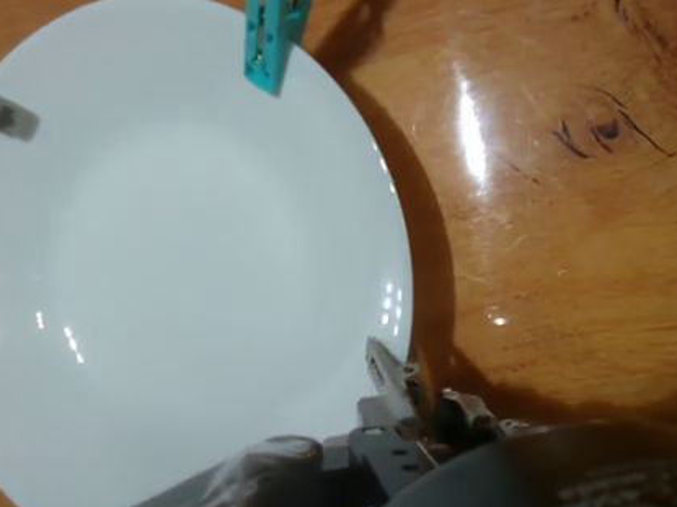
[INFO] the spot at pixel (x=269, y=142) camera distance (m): 0.26
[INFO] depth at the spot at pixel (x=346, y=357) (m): 0.25
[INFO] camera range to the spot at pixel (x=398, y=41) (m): 0.26
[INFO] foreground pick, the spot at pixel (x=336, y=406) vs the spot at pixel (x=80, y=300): spot at pixel (x=336, y=406)
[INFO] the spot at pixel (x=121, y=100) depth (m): 0.28
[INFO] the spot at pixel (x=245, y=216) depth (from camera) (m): 0.28
